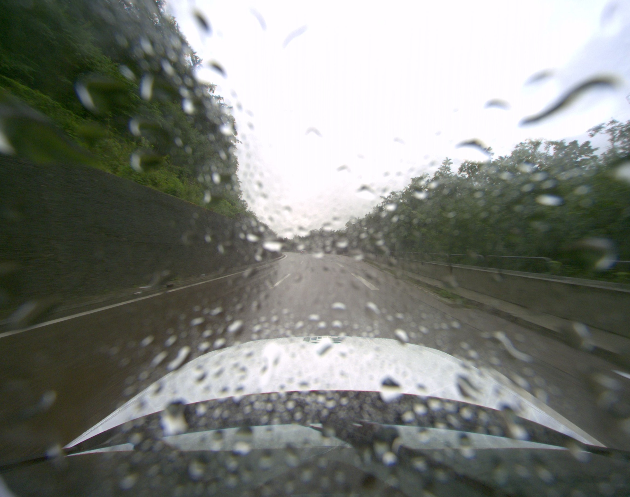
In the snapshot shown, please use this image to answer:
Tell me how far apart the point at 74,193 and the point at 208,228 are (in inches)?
379

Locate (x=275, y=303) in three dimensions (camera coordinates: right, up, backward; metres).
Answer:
(-1.22, -1.55, -6.56)

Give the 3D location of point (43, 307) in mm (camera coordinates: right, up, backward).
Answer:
(-7066, -1536, -6046)

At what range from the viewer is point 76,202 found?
8157 mm

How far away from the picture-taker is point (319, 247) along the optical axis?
7384 cm

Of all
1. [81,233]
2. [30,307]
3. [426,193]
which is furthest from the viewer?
[426,193]

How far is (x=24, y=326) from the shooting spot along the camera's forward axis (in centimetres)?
481

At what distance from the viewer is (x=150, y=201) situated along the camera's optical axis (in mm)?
12125

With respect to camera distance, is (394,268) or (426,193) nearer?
(394,268)

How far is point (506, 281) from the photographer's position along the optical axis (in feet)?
19.1

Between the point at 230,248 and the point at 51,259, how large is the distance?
14.6 meters

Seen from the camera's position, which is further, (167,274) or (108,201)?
(167,274)

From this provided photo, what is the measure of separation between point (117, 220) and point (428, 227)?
2826cm

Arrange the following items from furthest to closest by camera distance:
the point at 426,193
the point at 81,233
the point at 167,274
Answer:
the point at 426,193
the point at 167,274
the point at 81,233

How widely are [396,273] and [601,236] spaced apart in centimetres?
765

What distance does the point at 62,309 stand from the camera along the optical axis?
6.21m

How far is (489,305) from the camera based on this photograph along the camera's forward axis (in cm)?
546

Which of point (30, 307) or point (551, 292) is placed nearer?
point (551, 292)

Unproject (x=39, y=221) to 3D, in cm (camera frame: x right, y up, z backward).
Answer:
(-817, 74, -687)

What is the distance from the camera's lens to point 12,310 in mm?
5635

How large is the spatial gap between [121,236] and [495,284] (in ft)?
43.4

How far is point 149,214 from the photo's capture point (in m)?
11.8

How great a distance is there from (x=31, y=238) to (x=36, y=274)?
1023 millimetres
